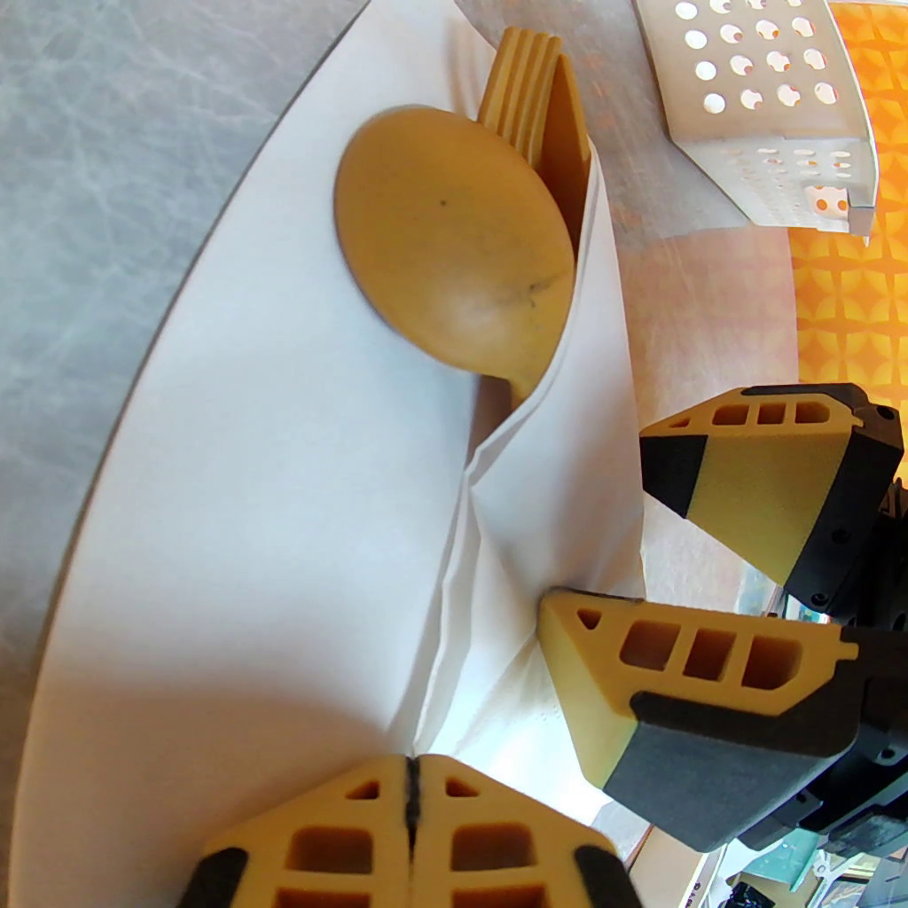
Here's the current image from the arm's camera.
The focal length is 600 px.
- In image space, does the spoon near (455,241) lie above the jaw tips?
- Yes.
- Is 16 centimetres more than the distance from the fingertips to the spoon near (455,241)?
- Yes.
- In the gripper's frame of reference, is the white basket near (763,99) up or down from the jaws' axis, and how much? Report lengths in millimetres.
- Up: 134 millimetres.
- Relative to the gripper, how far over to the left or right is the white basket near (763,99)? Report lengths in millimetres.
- Right: 140 millimetres.
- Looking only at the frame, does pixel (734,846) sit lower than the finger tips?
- Yes.
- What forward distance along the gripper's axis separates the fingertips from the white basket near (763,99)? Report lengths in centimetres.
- 12.0 centimetres.
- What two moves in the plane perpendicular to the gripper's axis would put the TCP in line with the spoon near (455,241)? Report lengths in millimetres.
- Right: 14 millimetres, up: 76 millimetres.
